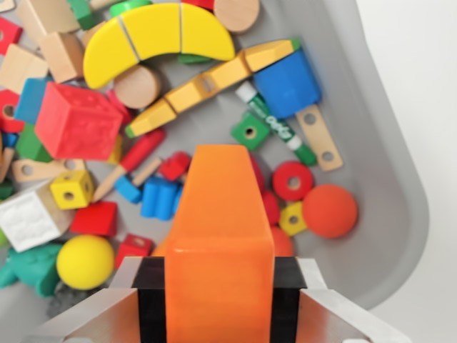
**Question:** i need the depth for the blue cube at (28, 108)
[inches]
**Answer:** 13.9

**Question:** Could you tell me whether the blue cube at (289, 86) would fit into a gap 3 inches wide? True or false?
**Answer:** true

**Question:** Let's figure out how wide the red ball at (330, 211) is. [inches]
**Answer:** 2.3

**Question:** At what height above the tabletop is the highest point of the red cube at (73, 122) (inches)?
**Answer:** 2.6

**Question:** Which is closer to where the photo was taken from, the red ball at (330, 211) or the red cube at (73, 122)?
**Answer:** red cube

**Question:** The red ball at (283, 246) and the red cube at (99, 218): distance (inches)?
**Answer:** 8.4

